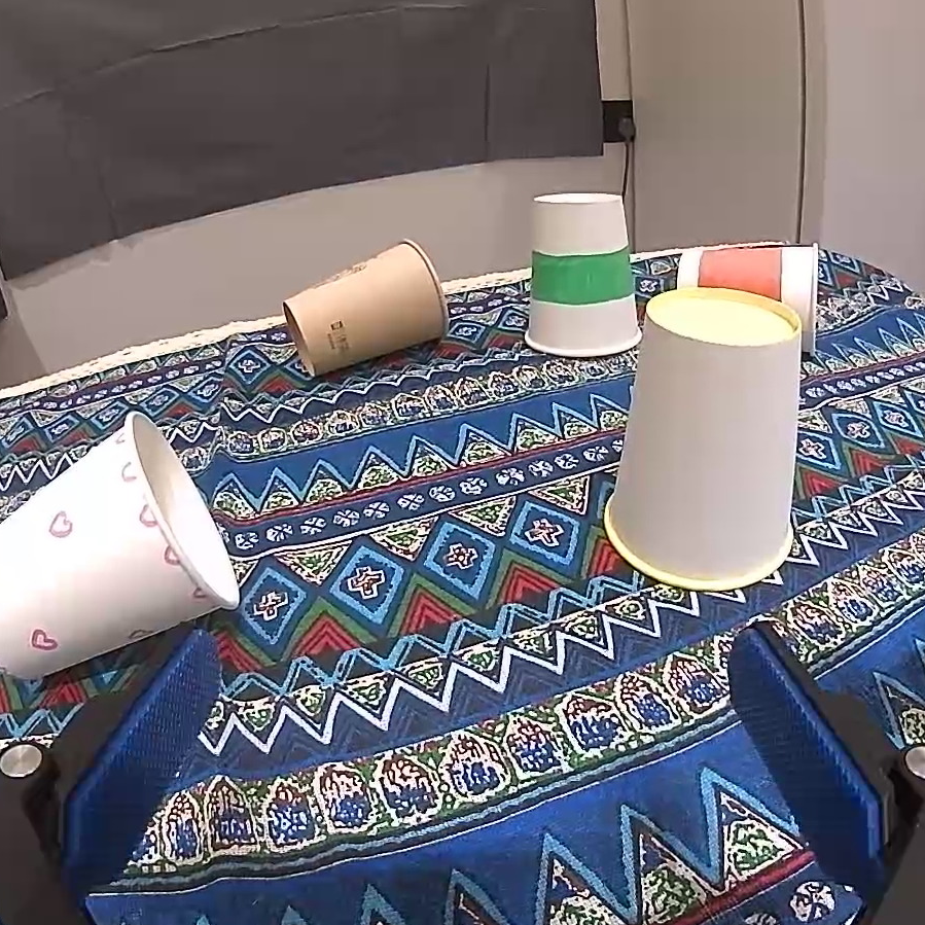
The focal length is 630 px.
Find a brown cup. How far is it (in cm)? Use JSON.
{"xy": [378, 307], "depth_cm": 36.4}
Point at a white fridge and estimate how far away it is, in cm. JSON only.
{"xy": [794, 37], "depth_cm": 68.1}
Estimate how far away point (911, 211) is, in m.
0.829
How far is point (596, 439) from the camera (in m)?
0.303
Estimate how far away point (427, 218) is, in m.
1.121
